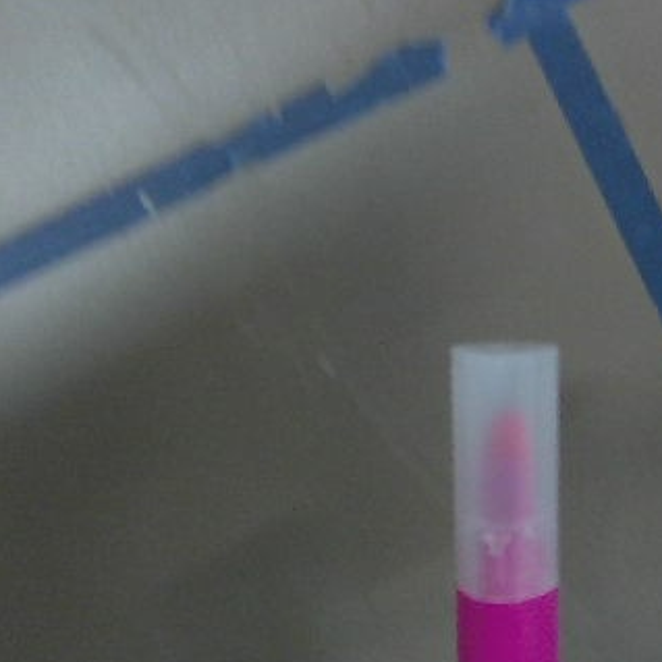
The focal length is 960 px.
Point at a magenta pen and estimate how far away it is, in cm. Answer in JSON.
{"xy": [505, 384], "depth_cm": 13.9}
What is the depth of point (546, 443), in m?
0.142
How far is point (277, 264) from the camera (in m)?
0.207
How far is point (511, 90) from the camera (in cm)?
20.2
